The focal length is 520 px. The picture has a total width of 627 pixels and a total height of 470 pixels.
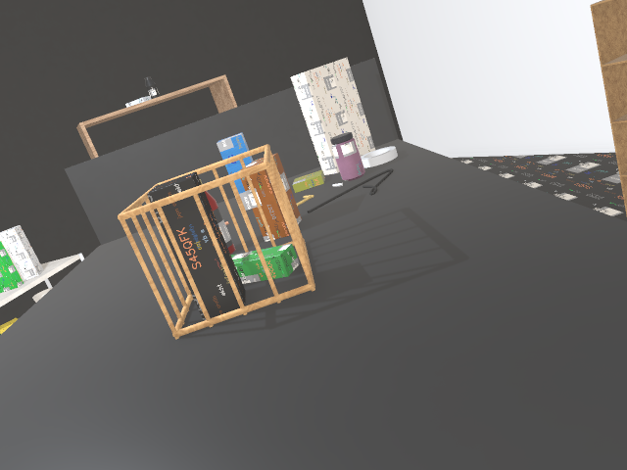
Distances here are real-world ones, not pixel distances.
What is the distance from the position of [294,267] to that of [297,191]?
613 mm

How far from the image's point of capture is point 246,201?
1.435 metres

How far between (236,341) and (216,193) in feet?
3.746

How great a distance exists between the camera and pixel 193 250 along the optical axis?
74.2cm

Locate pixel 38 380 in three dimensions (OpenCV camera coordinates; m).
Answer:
(-0.409, 0.217, 0.774)

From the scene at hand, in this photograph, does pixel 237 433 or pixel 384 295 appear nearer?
pixel 237 433

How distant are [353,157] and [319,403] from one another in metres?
0.918

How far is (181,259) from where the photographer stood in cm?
71.3

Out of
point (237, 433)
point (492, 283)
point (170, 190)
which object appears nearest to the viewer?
point (237, 433)

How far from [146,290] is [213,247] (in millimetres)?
355

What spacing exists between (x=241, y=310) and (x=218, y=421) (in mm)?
240

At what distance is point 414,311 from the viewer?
585 millimetres

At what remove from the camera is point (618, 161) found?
7.681ft

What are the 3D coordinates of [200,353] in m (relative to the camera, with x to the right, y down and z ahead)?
(-0.146, 0.154, 0.671)

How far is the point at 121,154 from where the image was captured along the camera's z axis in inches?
66.70

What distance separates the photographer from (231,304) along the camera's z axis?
769 mm

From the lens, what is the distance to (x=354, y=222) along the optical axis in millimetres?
987

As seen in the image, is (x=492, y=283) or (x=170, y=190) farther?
(x=170, y=190)

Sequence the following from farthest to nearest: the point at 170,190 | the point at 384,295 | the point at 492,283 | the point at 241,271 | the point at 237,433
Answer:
the point at 241,271
the point at 170,190
the point at 384,295
the point at 492,283
the point at 237,433

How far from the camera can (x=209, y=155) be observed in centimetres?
171.8

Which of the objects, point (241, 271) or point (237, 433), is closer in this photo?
point (237, 433)

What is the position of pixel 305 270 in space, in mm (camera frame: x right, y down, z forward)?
(-12, 50, 732)

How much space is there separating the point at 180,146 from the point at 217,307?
105.8 cm
